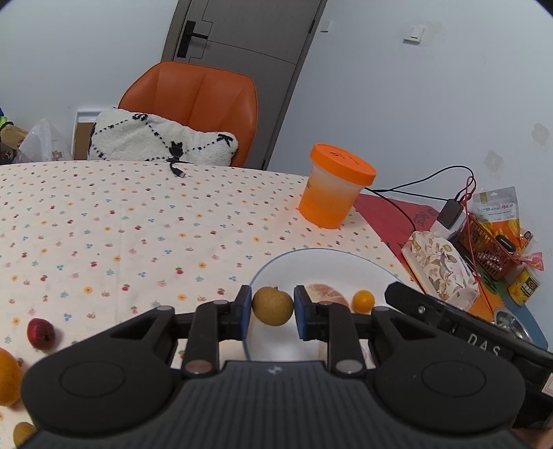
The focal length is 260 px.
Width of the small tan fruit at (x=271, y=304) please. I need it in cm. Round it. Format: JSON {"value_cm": 2}
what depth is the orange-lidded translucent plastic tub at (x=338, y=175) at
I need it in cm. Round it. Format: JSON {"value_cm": 33}
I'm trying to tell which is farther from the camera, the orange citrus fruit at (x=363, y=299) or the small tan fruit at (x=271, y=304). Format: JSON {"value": "orange citrus fruit"}
